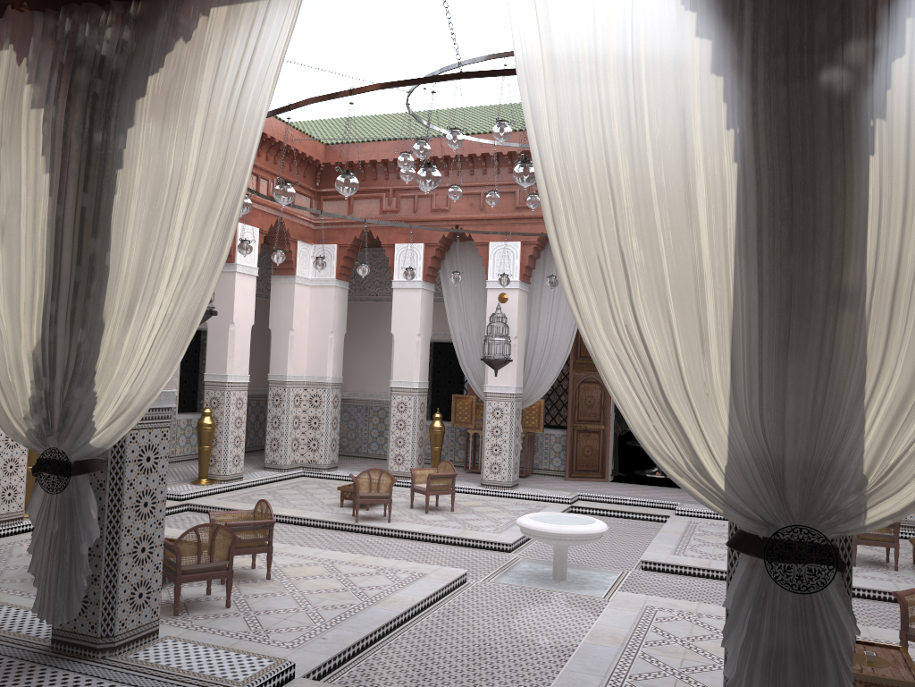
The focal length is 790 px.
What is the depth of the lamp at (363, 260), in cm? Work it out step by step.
Opposite edges: (365, 221), (365, 278)
True span: about 35.3 cm
Span in the image = 278 - 221 = 57 px
Distance = focal length * true span / span in the image = 790 * 35.3 / 57 = 489.2 cm
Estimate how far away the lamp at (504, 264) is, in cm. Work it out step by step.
Opposite edges: (505, 235), (509, 283)
True span: about 31.5 cm
Span in the image = sqrt((509 - 505)^2 + (283 - 235)^2) = 48 px
Distance = focal length * true span / span in the image = 790 * 31.5 / 48 = 518.4 cm
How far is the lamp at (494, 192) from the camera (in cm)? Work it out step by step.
Opposite edges: (494, 140), (494, 206)
True span: about 36.6 cm
Span in the image = 206 - 140 = 66 px
Distance = focal length * true span / span in the image = 790 * 36.6 / 66 = 438.1 cm
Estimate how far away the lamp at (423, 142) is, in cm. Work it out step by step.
Opposite edges: (431, 92), (426, 158)
True span: about 29.0 cm
Span in the image = sqrt((431 - 426)^2 + (158 - 92)^2) = 66 px
Distance = focal length * true span / span in the image = 790 * 29.0 / 66 = 347.1 cm
